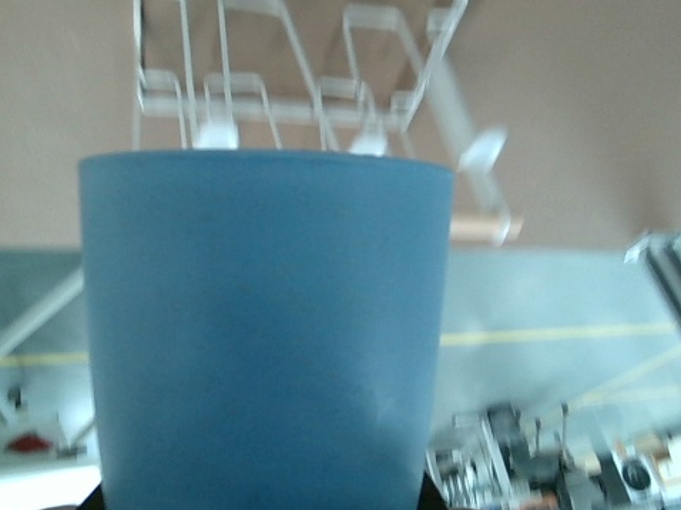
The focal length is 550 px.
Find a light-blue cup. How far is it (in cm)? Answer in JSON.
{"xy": [265, 285], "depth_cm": 8.3}
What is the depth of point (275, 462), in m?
0.09
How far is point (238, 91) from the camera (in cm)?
44.0
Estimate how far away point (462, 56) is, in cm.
45.0
